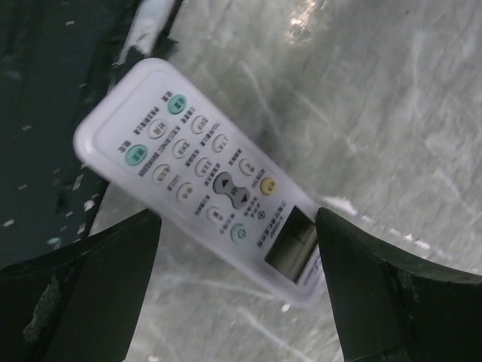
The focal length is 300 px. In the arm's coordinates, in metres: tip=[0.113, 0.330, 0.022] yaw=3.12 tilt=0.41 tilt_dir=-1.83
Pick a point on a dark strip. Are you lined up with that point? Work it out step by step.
Dark strip: at (45, 113)
Where the gripper would land: (234, 205)
Gap right in the image ~ -0.080 m
Gap up in the image ~ 0.053 m
Image right, in the arm's axes = (cos(yaw), sin(yaw)) = (cos(3.12), sin(3.12)) = (-1.000, 0.022)
Image up, in the arm's axes = (-sin(yaw), cos(yaw)) = (-0.022, -1.000)
Move = gap right * image right + gap up * image up = -0.080 * (-1.000, 0.022) + 0.053 * (-0.022, -1.000) = (0.079, -0.055) m
New position = tip + move = (0.113, 0.330) + (0.079, -0.055) = (0.192, 0.275) m
Length of the move = sqrt(0.079**2 + (-0.055)**2) = 0.096 m
Lined up (within 0.02 m)? 0.096 >= 0.02, so no
